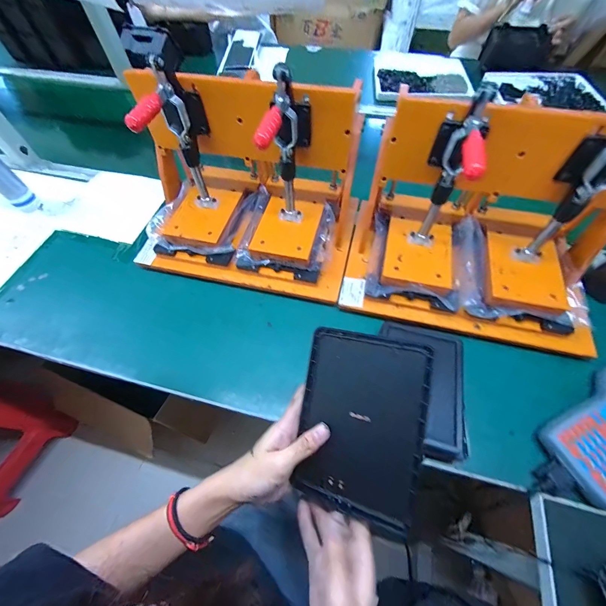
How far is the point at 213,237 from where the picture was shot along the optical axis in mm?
505

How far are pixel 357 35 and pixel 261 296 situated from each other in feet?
7.537

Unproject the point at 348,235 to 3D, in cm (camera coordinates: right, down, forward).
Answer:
(8.8, -13.1, 56.3)

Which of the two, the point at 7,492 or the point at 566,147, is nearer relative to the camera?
the point at 566,147

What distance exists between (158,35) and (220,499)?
1.235 meters

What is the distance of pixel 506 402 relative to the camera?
0.399 m

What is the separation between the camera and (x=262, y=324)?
50.8 cm

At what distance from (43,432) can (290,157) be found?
128.3 centimetres

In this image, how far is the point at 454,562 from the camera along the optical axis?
88.6cm

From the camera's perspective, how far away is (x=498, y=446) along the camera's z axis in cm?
37.6

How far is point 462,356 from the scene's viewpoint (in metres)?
0.424

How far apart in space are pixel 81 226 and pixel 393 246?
69.2cm

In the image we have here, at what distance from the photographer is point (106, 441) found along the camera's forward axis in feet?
3.833

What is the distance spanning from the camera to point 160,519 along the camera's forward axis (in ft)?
0.962

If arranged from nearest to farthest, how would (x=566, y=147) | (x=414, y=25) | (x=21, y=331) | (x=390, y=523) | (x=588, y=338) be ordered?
(x=390, y=523) → (x=566, y=147) → (x=588, y=338) → (x=21, y=331) → (x=414, y=25)

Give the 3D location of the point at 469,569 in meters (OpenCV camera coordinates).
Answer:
(0.498, 0.796, 0.864)

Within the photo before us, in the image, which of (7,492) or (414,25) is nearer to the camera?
(7,492)

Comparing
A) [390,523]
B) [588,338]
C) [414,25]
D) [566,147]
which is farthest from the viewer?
[414,25]

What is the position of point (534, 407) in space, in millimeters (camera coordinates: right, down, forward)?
(316, 143, 395)

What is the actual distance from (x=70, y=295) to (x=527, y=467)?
74.7 cm

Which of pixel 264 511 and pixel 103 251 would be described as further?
pixel 103 251

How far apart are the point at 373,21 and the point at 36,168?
2195mm

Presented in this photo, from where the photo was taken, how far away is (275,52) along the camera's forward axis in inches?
39.91
